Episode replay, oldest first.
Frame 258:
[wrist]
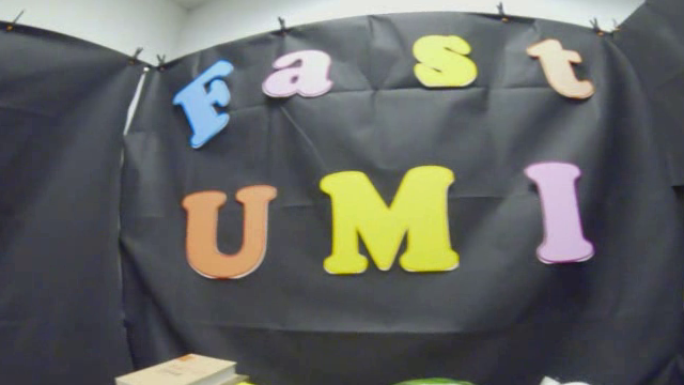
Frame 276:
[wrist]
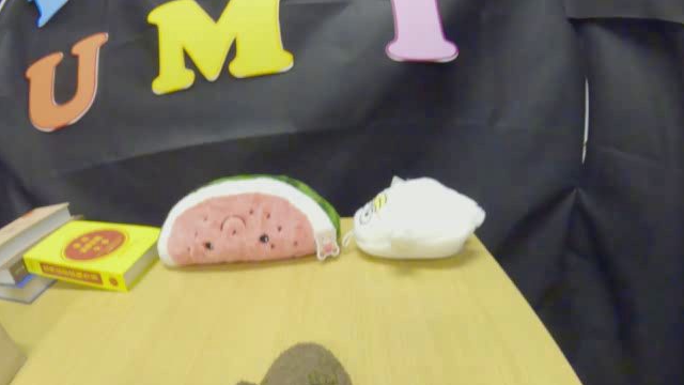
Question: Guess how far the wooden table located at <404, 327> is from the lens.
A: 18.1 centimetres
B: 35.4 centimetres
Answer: B

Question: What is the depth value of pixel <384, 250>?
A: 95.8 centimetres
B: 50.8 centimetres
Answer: B

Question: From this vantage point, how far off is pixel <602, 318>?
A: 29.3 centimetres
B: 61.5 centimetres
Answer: B

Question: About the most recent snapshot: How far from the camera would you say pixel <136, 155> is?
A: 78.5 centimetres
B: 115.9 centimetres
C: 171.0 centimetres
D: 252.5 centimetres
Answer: A

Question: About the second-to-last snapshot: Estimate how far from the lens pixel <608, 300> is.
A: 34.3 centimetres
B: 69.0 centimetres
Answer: B

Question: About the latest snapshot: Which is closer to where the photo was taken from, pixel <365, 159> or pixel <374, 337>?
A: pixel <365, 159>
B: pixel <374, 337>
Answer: B

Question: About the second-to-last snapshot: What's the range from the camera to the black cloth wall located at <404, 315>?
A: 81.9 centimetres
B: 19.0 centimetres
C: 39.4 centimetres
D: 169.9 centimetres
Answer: A

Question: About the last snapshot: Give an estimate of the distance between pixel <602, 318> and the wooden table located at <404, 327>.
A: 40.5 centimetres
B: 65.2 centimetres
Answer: B

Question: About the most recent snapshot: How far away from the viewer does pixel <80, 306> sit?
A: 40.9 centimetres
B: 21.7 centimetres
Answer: A

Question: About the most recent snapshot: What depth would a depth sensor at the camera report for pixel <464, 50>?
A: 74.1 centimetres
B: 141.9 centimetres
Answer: A

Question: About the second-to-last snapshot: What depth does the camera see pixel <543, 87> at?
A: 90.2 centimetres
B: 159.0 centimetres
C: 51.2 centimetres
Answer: A

